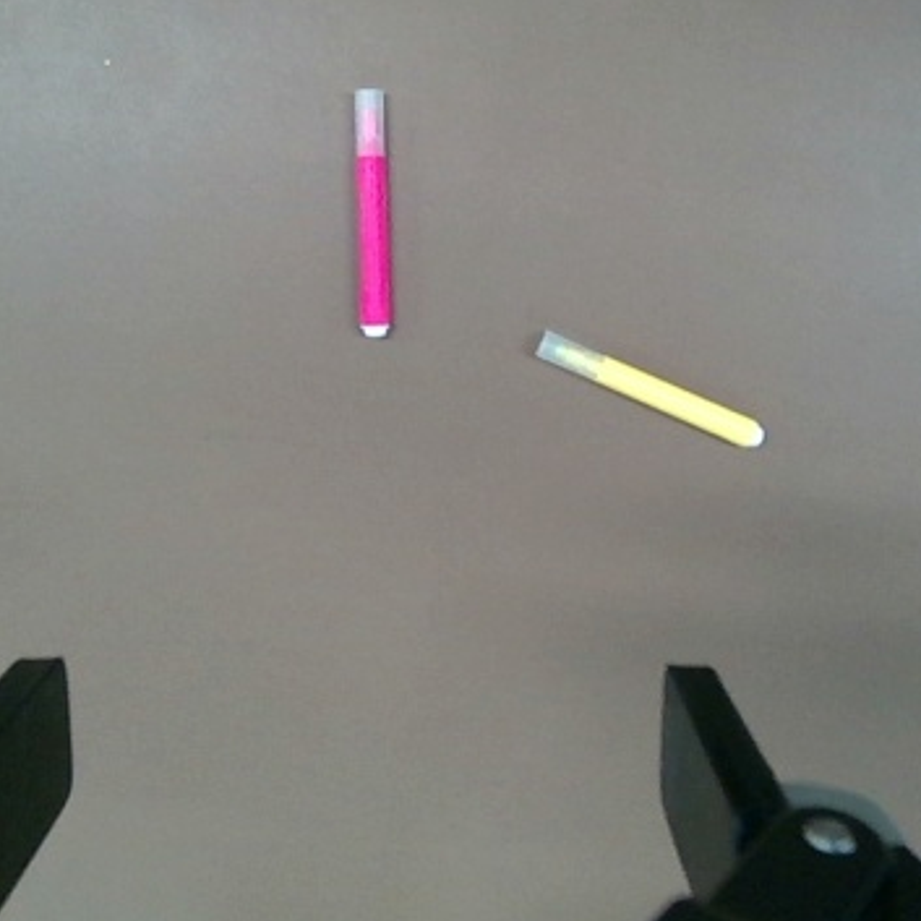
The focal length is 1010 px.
- Suppose the magenta pen seen at (x=371, y=103) gets towed away from the yellow pen seen at (x=557, y=350). Which side of the magenta pen seen at (x=371, y=103) is at the front, left or right?
- Left
- A scan reads the image's pixels row by row starting from the bottom. Which does it reach first, the yellow pen seen at (x=557, y=350) or the magenta pen seen at (x=371, y=103)?
- The yellow pen
